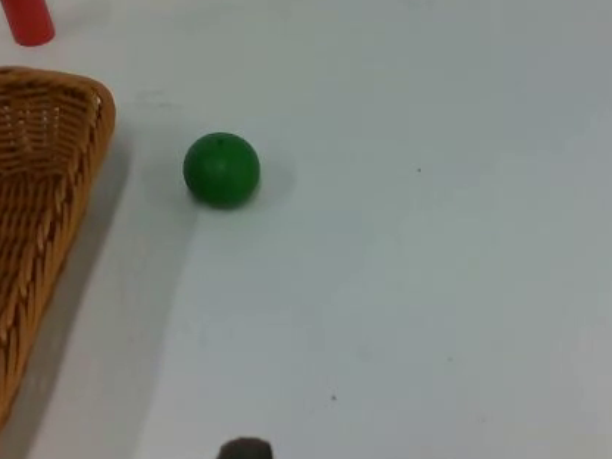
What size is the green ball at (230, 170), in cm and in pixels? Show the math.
Real size: about 4.3 cm
Edges: (183, 170), (259, 170)
Size in the image = 259 - 183 = 76 px
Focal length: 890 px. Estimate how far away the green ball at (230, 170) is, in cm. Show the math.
Distance = focal length * real size / size in the image = 890 * 4.3 / 76 = 50.4 cm
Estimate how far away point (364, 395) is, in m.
0.429
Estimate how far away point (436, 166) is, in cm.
53.4
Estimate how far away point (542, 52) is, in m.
0.605
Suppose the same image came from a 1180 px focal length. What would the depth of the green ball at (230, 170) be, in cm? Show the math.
Distance = focal length * real size / size in the image = 1180 * 4.3 / 76 = 66.8 cm
